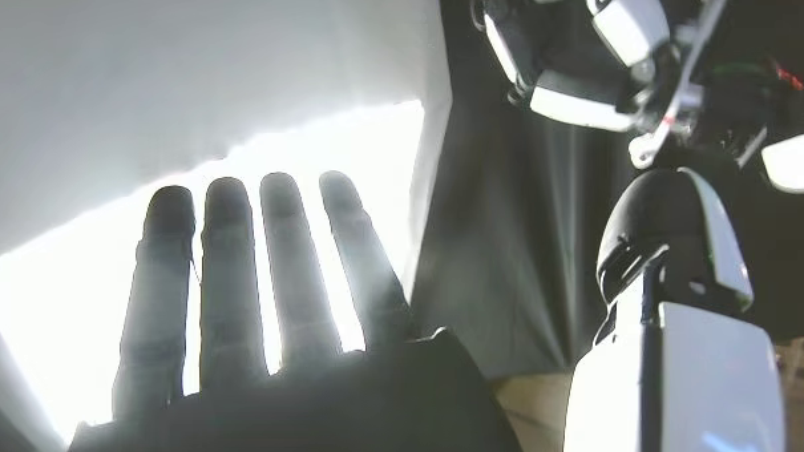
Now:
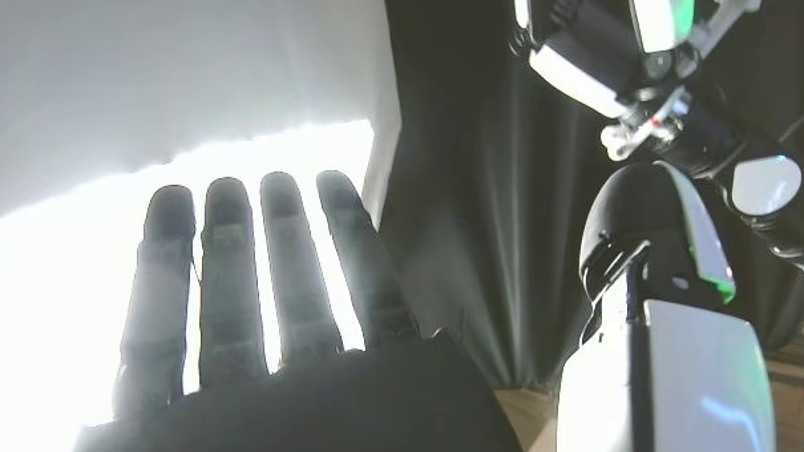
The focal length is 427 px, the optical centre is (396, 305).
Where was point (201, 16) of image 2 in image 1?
[248, 3]
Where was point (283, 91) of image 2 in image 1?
[332, 74]
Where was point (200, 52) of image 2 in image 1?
[248, 40]
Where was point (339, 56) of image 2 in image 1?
[387, 34]
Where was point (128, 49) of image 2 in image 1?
[178, 43]
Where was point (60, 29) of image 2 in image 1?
[113, 28]
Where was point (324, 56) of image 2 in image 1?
[372, 35]
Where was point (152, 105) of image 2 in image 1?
[204, 98]
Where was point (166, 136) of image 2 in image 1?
[219, 128]
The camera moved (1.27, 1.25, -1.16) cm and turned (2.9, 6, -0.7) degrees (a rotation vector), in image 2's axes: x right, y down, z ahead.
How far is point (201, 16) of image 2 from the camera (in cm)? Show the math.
Same point in image 1: (248, 3)
Lens distortion: too large to triangulate
Depth ≈ 42.7 cm
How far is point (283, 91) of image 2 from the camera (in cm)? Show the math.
Same point in image 1: (332, 74)
Lens distortion: small
With the camera's turn undone = (332, 74) rotated by (-2.9, -6, 0.7) degrees = (290, 96)
Parallax in x = 290 - 283 = 7 px, too small to triangulate
Depth ≈ 54.1 cm
